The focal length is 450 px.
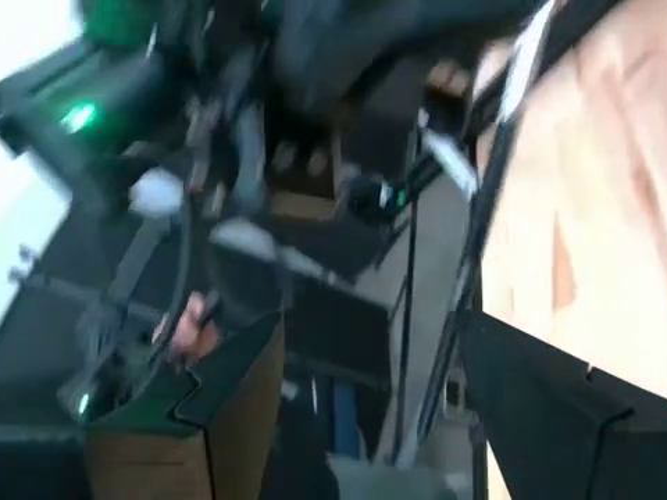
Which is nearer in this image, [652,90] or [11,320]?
[652,90]

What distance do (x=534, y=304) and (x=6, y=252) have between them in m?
1.989

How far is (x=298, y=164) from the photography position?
19.1 cm

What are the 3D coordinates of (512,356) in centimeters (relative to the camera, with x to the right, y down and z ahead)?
(3.2, 1.9, 8.0)

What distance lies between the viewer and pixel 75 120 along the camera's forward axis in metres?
0.188

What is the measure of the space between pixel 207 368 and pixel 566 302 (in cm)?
44.7

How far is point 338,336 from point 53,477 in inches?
85.48

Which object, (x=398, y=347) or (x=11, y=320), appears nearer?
(x=11, y=320)

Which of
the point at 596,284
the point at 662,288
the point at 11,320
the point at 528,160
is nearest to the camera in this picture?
the point at 662,288

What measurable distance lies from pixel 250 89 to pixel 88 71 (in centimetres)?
8.3

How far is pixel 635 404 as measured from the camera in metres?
0.062

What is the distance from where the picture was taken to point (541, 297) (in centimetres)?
47.6

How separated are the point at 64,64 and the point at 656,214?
17.59 inches

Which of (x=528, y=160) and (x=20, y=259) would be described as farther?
(x=20, y=259)

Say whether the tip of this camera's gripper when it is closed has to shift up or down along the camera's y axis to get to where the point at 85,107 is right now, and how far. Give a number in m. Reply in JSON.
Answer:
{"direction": "up", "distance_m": 0.079}

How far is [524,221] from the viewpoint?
0.546 meters

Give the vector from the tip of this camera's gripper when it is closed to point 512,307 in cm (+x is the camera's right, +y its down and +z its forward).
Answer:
(19.2, 4.7, 40.2)

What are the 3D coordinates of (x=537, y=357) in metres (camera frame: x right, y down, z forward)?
(0.035, 0.019, 0.078)

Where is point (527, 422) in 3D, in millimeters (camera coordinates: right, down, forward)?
(33, 29, 76)

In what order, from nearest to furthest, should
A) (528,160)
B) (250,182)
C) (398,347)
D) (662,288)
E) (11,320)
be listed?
(250,182) → (662,288) → (528,160) → (11,320) → (398,347)

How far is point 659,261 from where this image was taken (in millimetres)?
369

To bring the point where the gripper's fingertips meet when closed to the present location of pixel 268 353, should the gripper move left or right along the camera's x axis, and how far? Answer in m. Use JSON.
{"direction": "left", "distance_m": 0.024}

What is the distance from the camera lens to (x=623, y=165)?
440 mm

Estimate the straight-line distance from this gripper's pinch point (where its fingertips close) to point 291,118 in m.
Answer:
0.114

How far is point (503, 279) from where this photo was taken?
0.542 meters

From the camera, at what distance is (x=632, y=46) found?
1.590ft

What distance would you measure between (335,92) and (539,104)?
53.2cm
